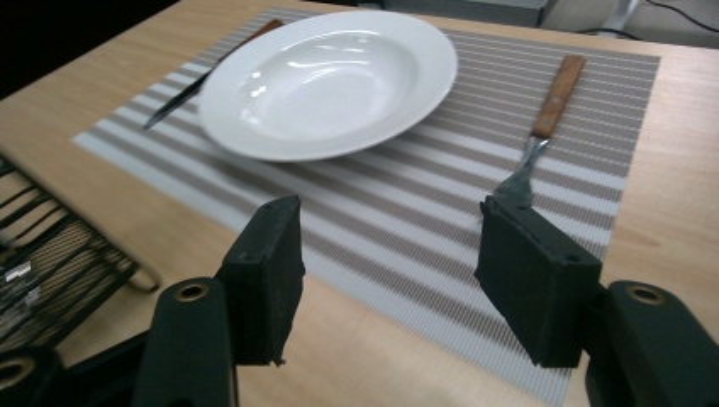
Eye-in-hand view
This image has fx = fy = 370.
Q: Report the depth value at point (58, 148).
A: 354mm
Q: How far away does point (155, 195) sit from the point where this was shot?
A: 286mm
Q: Depth to point (309, 158), please.
A: 229mm
Q: How far does point (611, 223) lie from the point of view of this shot?
A: 209mm
Q: Find the depth of point (629, 228).
A: 206mm
Q: Let me know the depth of point (684, 287).
A: 181mm
Q: Depth to point (368, 289), please.
A: 207mm
